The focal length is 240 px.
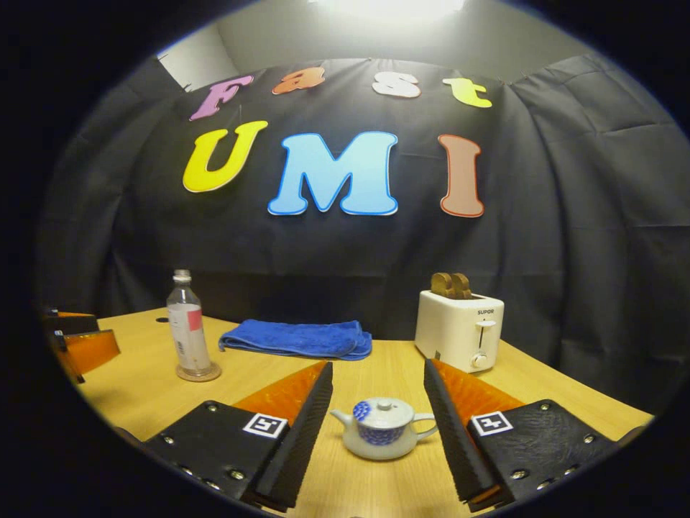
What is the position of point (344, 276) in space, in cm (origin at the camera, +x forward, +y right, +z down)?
(59.6, -0.1, 5.2)

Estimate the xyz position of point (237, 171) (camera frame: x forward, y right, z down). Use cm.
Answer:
(59.6, -33.3, -29.6)

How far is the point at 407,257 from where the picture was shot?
23.24 inches

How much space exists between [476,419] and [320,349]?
454 mm

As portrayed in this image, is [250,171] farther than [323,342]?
Yes

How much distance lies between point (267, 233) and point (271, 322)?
0.931 ft

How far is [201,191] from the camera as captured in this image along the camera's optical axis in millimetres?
605

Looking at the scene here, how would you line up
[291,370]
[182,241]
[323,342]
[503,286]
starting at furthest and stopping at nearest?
[182,241]
[503,286]
[323,342]
[291,370]

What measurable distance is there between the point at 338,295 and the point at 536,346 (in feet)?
2.065

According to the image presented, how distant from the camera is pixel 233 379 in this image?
1.053ft

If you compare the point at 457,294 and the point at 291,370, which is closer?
the point at 291,370

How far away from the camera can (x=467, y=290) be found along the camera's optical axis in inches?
16.90

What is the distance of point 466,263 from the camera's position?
0.586m

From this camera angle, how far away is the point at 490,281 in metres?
0.580

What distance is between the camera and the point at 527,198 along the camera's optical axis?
0.547 m

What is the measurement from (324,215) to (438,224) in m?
0.311

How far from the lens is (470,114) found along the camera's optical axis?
59.5cm

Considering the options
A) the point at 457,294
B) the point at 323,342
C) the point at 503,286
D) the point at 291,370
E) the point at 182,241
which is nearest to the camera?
the point at 291,370

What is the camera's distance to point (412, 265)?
1.937 ft

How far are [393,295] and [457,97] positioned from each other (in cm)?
87.7

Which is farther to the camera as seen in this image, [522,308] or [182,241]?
[182,241]

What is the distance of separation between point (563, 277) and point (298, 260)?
2.513 ft

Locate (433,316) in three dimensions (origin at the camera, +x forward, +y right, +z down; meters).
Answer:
(0.436, 0.180, 0.135)
